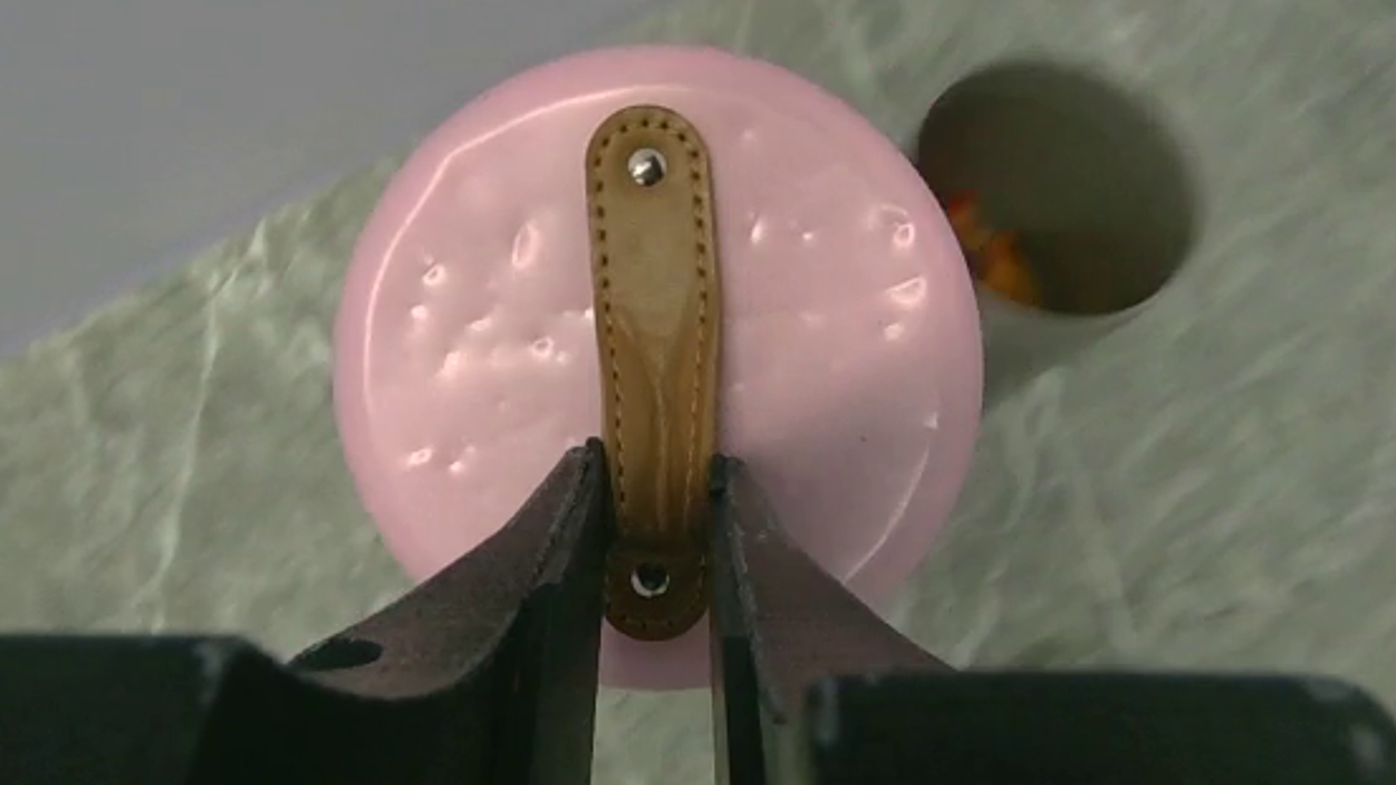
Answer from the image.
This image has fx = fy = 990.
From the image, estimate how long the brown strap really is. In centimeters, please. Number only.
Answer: 8.1
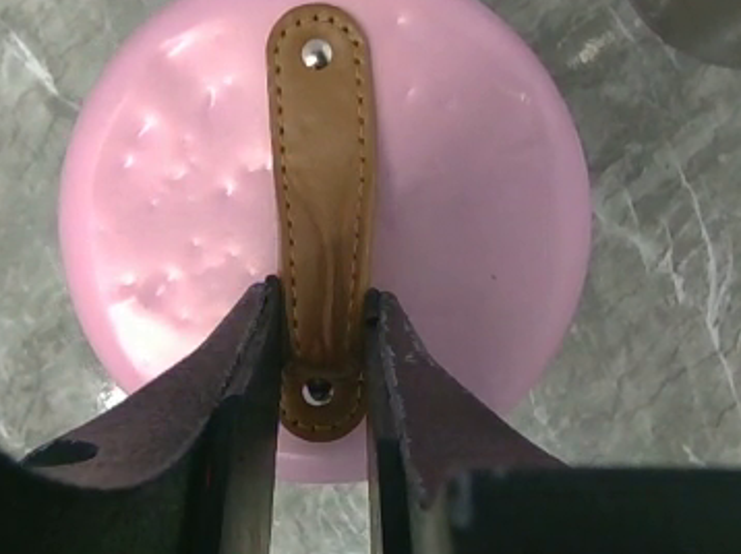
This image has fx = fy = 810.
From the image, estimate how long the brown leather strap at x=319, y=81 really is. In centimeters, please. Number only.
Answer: 8.1
